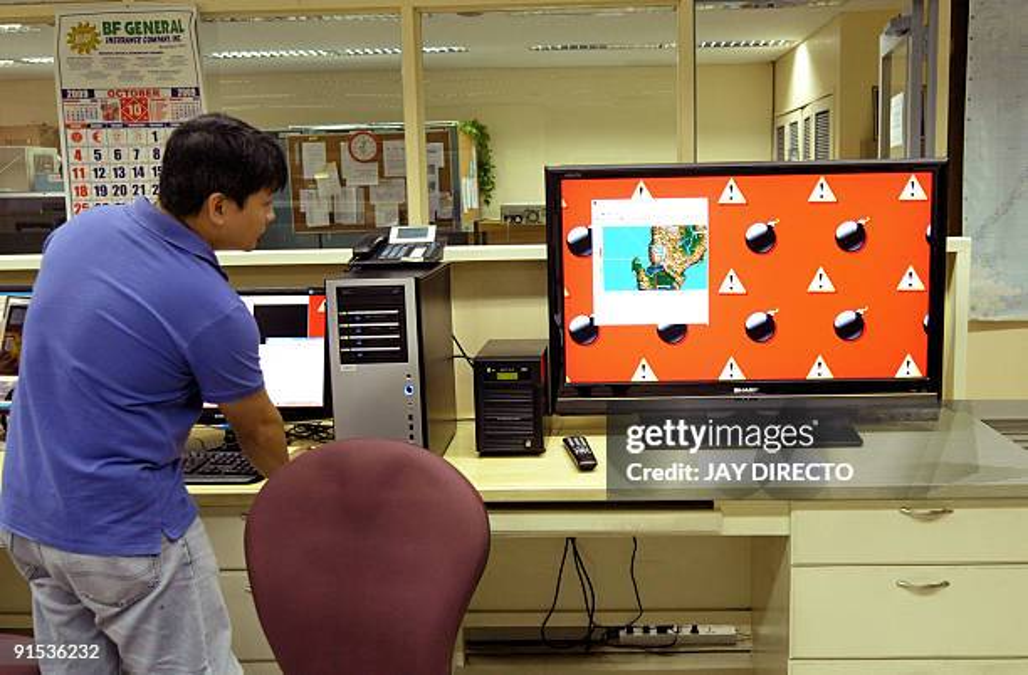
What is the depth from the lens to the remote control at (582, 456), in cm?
177.2
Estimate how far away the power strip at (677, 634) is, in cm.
229.5
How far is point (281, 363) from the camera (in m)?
1.974
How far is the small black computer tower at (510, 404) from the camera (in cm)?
179.9
